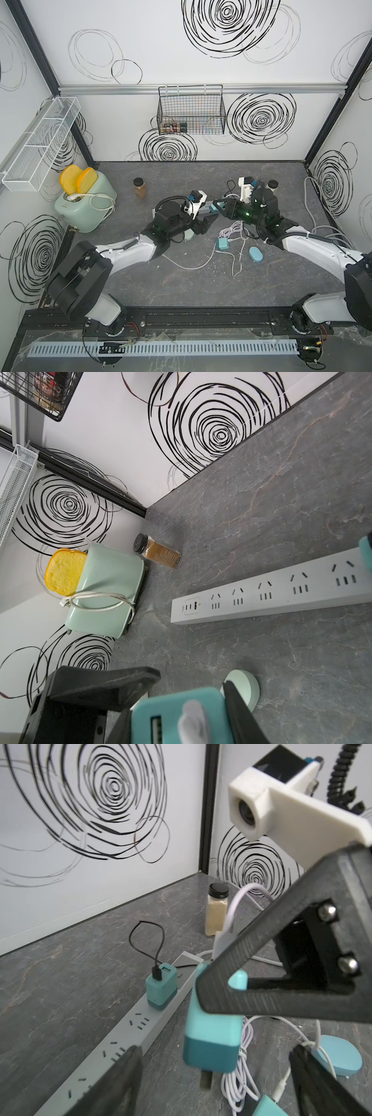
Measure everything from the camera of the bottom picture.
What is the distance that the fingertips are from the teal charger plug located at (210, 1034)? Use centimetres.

1.3

